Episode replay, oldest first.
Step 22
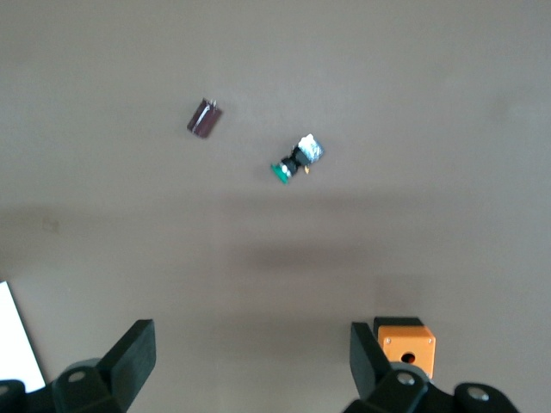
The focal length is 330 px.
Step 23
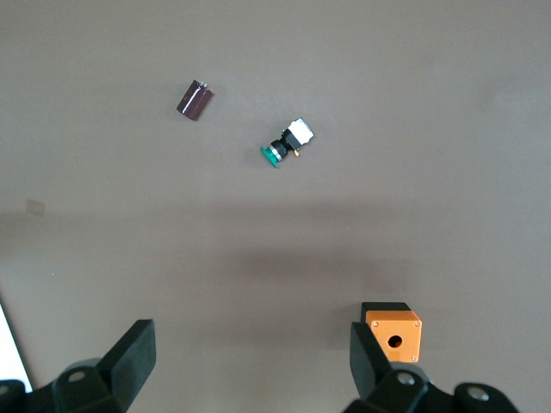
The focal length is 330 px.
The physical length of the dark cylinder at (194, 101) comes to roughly 2 in.
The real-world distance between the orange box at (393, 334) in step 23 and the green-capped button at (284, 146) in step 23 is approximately 13 in.
